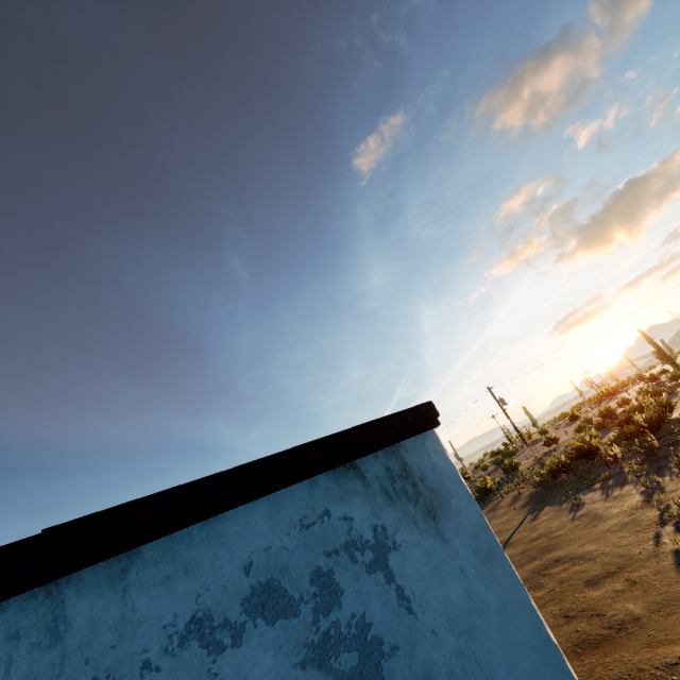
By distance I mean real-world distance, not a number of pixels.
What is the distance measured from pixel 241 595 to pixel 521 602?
224 cm

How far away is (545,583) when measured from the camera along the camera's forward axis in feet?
37.3

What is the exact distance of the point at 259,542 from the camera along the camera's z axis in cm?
238

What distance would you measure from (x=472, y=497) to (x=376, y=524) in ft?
3.39

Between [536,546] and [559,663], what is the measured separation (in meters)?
15.7

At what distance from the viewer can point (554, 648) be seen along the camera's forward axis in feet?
8.68

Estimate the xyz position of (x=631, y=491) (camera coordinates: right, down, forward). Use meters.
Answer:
(13.63, 7.08, 15.89)

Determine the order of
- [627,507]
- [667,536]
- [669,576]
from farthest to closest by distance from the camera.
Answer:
[627,507]
[667,536]
[669,576]

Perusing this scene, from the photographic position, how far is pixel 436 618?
97.8 inches

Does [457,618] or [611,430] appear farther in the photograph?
[611,430]

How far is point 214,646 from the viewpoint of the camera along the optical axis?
2002mm

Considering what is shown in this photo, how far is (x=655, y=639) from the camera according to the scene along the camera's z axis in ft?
22.5

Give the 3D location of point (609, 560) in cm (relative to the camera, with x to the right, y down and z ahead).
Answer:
(853, 699, 1077)

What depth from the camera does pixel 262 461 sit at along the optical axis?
2623 millimetres

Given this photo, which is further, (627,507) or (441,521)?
(627,507)

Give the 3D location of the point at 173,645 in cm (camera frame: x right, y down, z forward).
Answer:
(-95, 175, 195)

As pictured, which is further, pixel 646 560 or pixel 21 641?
pixel 646 560

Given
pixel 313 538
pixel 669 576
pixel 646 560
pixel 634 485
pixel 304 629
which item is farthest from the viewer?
pixel 634 485

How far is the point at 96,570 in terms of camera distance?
2.02 metres

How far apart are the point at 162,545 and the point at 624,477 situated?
23913 millimetres

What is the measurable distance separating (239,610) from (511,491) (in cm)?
3449

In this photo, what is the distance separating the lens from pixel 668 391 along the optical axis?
39281 mm

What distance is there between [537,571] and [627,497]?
6.45 meters
